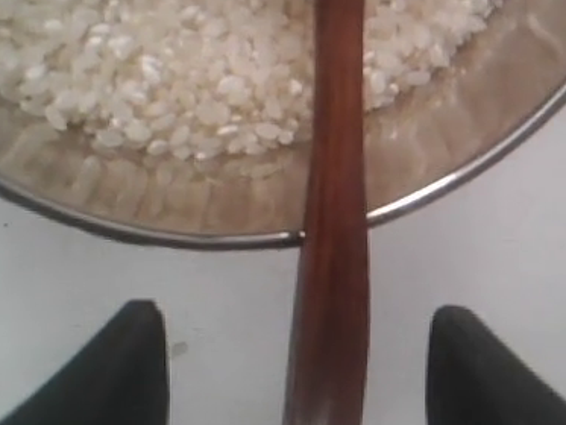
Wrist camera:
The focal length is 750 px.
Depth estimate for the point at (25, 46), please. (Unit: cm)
It's 11.9 centimeters away.
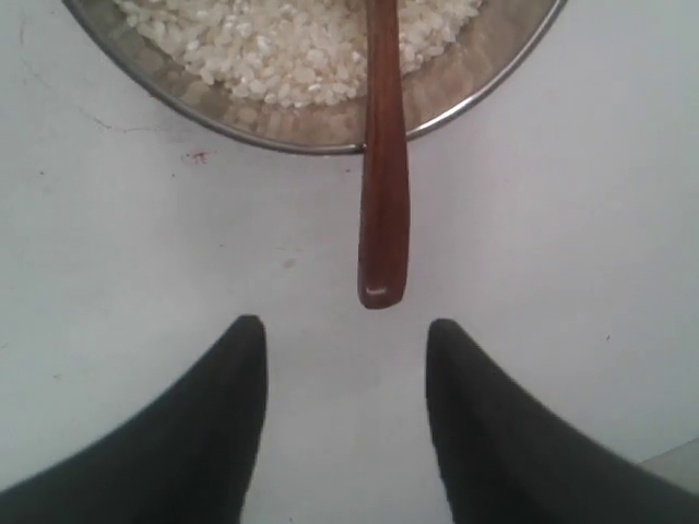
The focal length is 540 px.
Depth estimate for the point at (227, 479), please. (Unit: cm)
It's 8.3 centimeters away.
